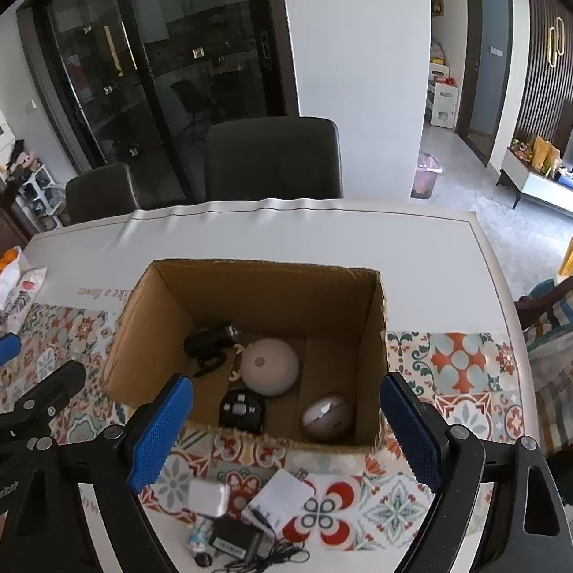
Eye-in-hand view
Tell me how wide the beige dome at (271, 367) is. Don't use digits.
Seven centimetres

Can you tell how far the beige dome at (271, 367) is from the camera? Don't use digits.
Thirty centimetres

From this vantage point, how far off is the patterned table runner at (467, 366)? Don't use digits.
Thirty-one centimetres

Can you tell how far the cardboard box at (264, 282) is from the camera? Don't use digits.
Twenty-six centimetres

